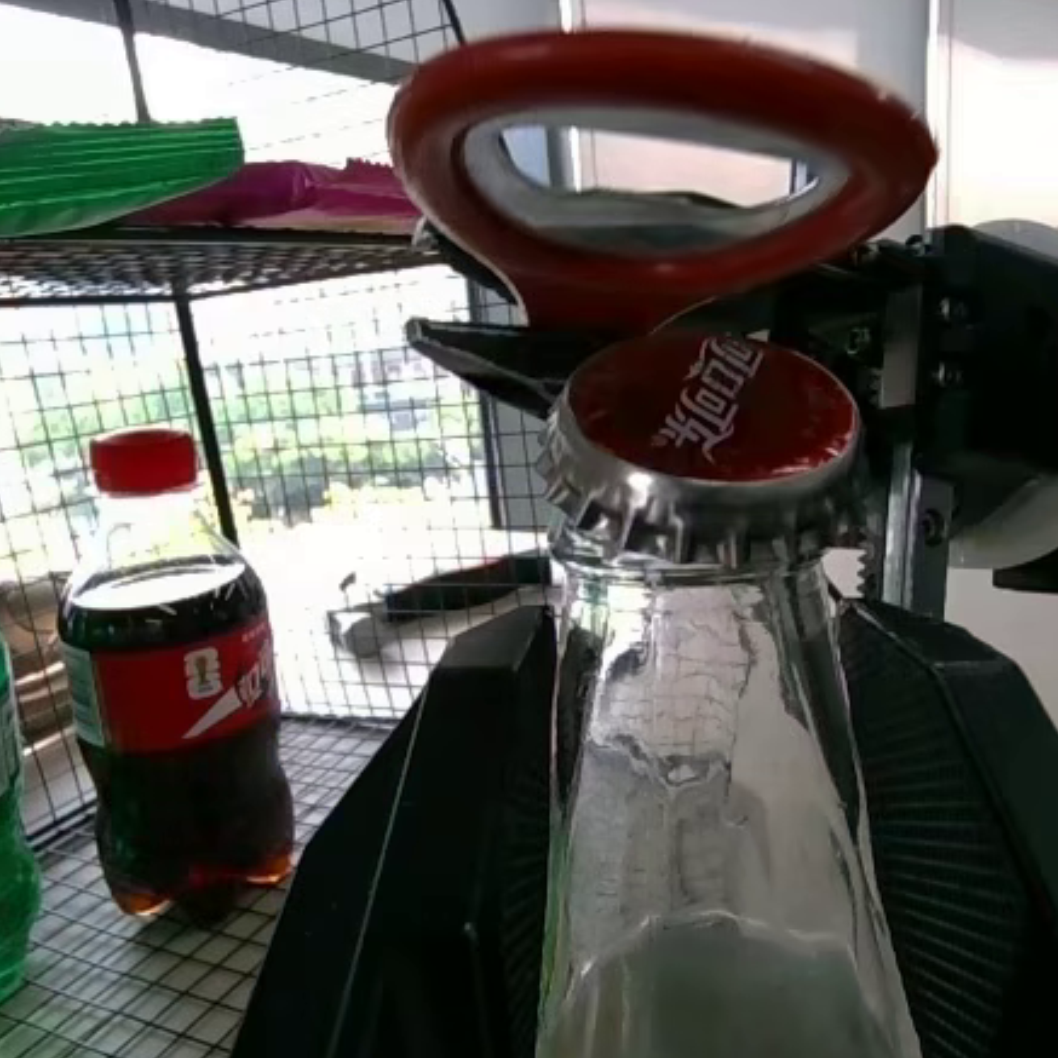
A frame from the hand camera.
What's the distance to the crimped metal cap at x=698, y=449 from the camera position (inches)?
3.4
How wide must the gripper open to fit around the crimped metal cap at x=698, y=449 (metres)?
0.029
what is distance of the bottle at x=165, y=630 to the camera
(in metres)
0.282
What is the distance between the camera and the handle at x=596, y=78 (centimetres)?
6.2
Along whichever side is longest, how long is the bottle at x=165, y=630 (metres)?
0.161
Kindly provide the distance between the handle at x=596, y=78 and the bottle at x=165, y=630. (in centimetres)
26.2
